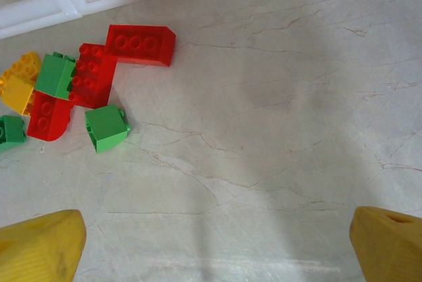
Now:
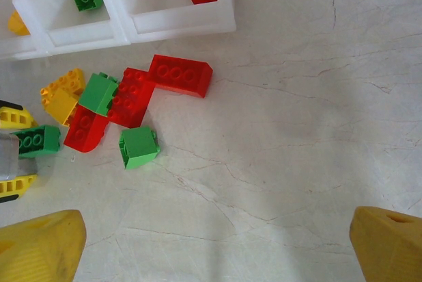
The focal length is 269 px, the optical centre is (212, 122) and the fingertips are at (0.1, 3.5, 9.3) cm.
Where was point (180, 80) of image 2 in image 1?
[140, 49]
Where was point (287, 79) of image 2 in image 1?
[255, 35]
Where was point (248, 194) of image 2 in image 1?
[226, 162]
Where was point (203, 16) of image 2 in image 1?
out of view
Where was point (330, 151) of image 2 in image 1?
[307, 107]
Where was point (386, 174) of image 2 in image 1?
[366, 123]
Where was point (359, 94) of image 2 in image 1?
[333, 41]
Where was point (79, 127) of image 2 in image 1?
[41, 115]
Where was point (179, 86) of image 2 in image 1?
[141, 57]
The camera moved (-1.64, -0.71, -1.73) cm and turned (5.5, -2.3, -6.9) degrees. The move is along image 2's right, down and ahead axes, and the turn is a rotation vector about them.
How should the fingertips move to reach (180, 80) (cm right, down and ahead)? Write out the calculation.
Same point in image 1: (140, 49)
Lens distortion: small
Without the rotation = (140, 49) rotated by (-5.5, 2.3, 6.9) degrees = (160, 69)
Parallax in x = 160 - 180 = -20 px
Pixels from centre = 160 - 212 = -52 px
Depth = (focal length * move right - pixels from centre * move ahead) / parallax = (269 * (-1.64) - (-52) * (-1.73)) / (-20) = (-441.16 - 89.96) / (-20) = -531.12 / (-20) = 26.6 cm
Right of the camera = (x - centre x) * depth / focal length = (180 - 212) * 26.6 / 269 = -3.2 cm
Down from the camera = (y - centre y) * depth / focal length = (80 - 122) * 26.6 / 269 = -4.2 cm
Offset = (right, down, depth) - fingertips = (-3.2, -4.2, 26.6) - (0.1, 3.5, 9.3) = (-3.3, -7.7, 17.3) cm
Between the fingers? no
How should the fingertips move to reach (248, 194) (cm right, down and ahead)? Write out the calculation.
Same point in image 1: (226, 162)
Lens distortion: small
Without the rotation = (226, 162) rotated by (-5.5, 2.3, 6.9) degrees = (231, 191)
Parallax in x = 231 - 248 = -17 px
Pixels from centre = 231 - 212 = 19 px
Depth = (focal length * move right - pixels from centre * move ahead) / parallax = (269 * (-1.64) - 19 * (-1.73)) / (-17) = (-441.16 - (-32.87)) / (-17) = -408.29 / (-17) = 24.0 cm
Right of the camera = (x - centre x) * depth / focal length = (248 - 212) * 24.0 / 269 = 3.2 cm
Down from the camera = (y - centre y) * depth / focal length = (194 - 122) * 24.0 / 269 = 6.4 cm
Offset = (right, down, depth) - fingertips = (3.2, 6.4, 24.0) - (0.1, 3.5, 9.3) = (3.1, 2.9, 14.7) cm
Between the fingers? no
